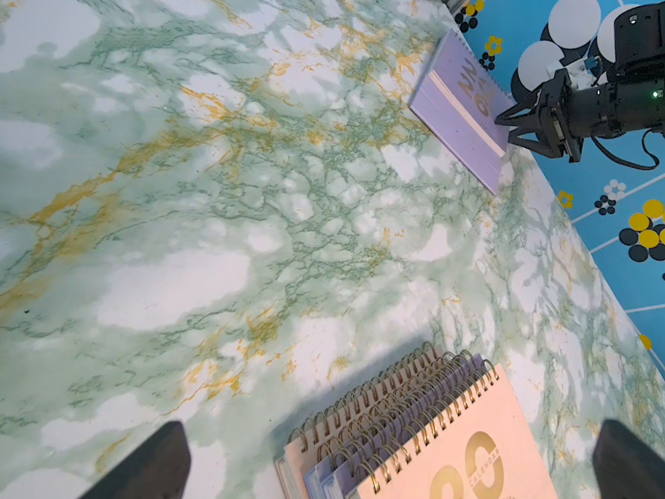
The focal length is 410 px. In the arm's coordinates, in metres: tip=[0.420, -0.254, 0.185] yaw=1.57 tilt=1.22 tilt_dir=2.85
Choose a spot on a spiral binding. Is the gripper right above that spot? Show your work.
Spiral binding: pixel (448, 406)
Spot straight below the gripper: (167, 496)
Offset right in the picture ~ 0.143 m
Offset up in the picture ~ 0.049 m
Picture right, in the arm's axes = (cos(yaw), sin(yaw)) = (cos(1.57), sin(1.57)) = (0.001, 1.000)
Picture up, in the arm's axes = (-sin(yaw), cos(yaw)) = (-1.000, 0.001)
Move = offset right * picture right + offset up * picture up = 0.143 * (0.001, 1.000) + 0.049 * (-1.000, 0.001) = (-0.049, 0.143) m
Target = tip + move = (0.420, -0.254) + (-0.049, 0.143) = (0.371, -0.111) m
Length of the move = sqrt((-0.049)**2 + 0.143**2) = 0.151 m
Lined up (within 0.02 m)? 0.151 >= 0.02, so no
